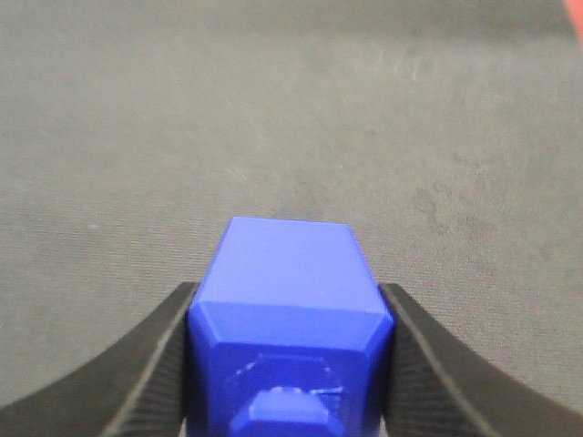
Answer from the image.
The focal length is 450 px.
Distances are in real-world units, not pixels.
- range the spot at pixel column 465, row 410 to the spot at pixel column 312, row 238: 8.3 centimetres
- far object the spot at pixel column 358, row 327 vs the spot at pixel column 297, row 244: the spot at pixel column 297, row 244
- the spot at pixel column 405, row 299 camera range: 10.8 centimetres
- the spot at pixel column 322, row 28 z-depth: 50.6 centimetres
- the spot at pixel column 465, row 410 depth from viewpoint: 6.6 centimetres
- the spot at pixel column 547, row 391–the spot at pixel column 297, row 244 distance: 26.4 centimetres
